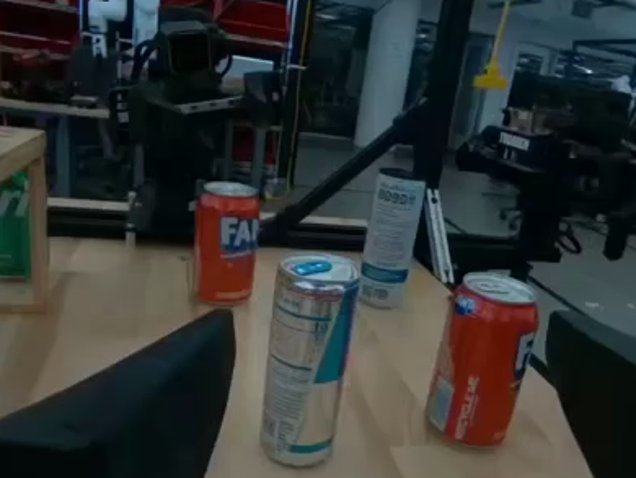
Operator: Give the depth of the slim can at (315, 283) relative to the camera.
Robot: ~0.317m.
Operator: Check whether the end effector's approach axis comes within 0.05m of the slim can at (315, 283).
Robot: No.
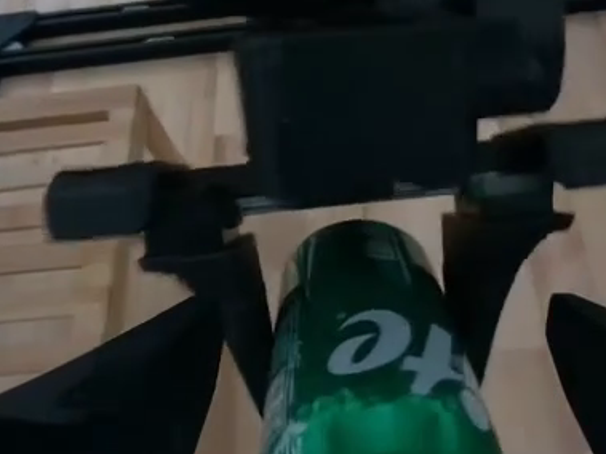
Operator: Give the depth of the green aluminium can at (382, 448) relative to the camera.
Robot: ~0.112m.
